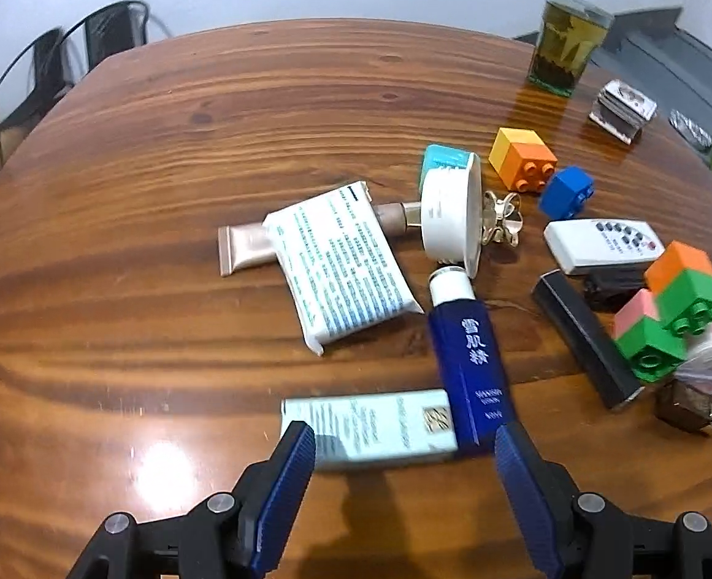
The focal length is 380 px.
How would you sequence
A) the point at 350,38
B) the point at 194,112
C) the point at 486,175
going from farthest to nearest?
the point at 350,38 → the point at 194,112 → the point at 486,175

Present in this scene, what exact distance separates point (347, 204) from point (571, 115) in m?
0.336

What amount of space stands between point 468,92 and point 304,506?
1.269 ft

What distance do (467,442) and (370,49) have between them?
45.5 centimetres

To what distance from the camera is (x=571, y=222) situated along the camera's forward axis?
21.3cm

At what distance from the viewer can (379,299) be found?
16.7 centimetres

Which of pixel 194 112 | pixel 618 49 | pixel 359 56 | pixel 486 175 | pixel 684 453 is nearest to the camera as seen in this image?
pixel 684 453

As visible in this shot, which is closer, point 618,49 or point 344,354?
point 344,354

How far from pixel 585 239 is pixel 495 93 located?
0.775 feet

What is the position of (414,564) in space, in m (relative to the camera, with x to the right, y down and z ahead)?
(0.021, 0.109, 0.119)

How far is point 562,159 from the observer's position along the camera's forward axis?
0.936 feet

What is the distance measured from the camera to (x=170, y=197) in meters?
0.237

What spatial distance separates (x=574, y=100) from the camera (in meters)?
0.382

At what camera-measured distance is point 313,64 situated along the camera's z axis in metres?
0.369

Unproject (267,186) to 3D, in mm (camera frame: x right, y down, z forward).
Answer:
(-60, -69, 240)

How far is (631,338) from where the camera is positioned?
6.37 inches

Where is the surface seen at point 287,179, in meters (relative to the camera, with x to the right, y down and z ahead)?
(-0.047, -0.075, 0.245)

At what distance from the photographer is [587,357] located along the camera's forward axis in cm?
16.2

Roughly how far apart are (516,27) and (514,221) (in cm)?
179.1

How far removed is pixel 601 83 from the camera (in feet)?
1.503

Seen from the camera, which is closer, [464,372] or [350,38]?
[464,372]

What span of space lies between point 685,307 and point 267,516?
7.83 inches

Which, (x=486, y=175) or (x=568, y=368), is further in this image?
(x=486, y=175)
